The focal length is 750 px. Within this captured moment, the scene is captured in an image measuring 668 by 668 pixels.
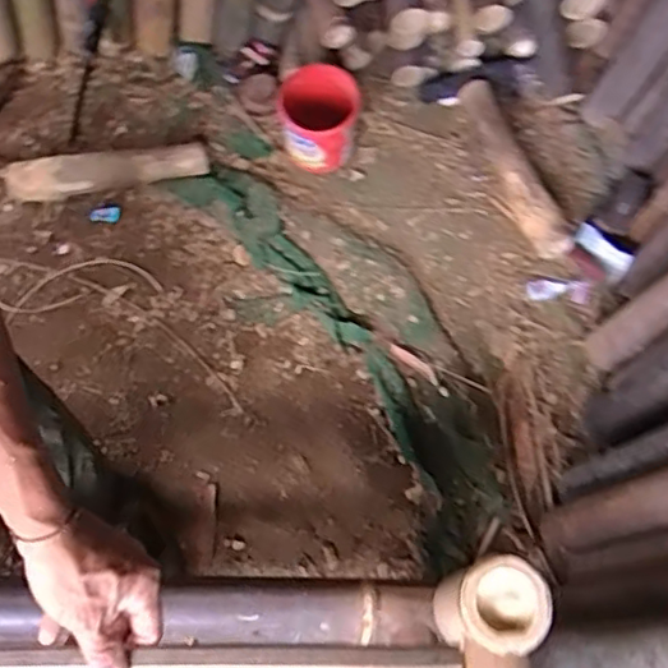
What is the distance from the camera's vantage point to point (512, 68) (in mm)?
1483

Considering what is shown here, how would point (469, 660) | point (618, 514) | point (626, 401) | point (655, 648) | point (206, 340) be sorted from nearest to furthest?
1. point (469, 660)
2. point (655, 648)
3. point (618, 514)
4. point (626, 401)
5. point (206, 340)

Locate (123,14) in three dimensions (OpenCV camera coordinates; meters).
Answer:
(-0.424, -0.641, 1.460)

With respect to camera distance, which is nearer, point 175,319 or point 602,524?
point 602,524

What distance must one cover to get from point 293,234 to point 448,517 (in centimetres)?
56.2

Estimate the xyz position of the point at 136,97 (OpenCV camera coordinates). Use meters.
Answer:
(-0.399, -0.474, 1.467)

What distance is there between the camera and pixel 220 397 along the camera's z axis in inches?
49.26

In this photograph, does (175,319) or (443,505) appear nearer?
(443,505)

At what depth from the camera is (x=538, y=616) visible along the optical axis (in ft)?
2.228

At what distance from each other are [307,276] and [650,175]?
2.177 ft

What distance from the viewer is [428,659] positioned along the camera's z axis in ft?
1.540

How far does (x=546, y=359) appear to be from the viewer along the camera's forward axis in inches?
50.78

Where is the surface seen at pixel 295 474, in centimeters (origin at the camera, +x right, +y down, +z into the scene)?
(-6.4, 22.5, 120.6)

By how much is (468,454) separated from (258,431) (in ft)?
1.111

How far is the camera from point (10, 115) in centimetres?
144.2

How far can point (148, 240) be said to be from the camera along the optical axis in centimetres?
136.8

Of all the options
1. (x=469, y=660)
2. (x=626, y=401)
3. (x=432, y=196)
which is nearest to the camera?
(x=469, y=660)

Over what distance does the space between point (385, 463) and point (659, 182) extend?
0.712 m

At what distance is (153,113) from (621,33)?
92.6 centimetres

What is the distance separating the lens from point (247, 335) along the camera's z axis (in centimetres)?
129.2

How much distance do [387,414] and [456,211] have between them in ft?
1.375

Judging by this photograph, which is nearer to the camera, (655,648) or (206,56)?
(655,648)

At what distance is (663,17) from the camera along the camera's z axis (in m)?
1.333
